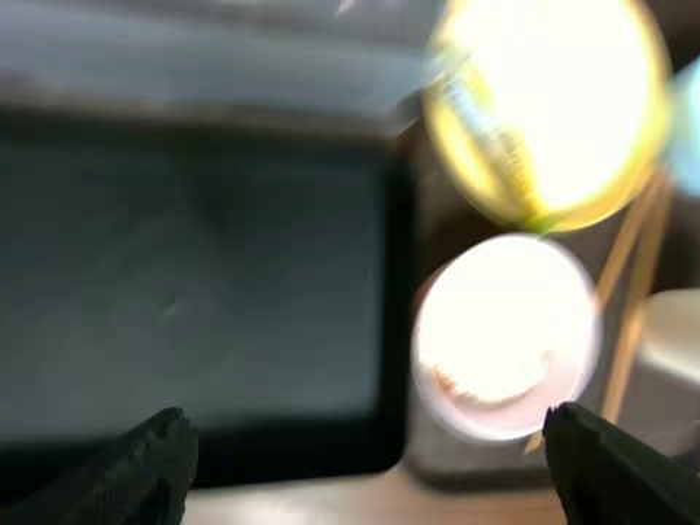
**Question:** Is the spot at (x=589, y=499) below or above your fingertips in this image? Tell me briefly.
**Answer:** In the image, the spot at (x=589, y=499) is below the fingertips.

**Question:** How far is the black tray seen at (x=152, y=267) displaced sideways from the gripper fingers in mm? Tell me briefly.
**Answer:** About 119mm left, I think.

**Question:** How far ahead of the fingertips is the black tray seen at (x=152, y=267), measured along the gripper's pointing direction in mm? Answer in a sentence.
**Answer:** That'd be 165mm.

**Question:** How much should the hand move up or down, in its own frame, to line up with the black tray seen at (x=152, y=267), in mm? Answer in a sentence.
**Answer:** You'd move 46mm down.

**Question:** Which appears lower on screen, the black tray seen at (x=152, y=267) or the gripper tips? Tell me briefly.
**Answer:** The gripper tips are lower in the image.

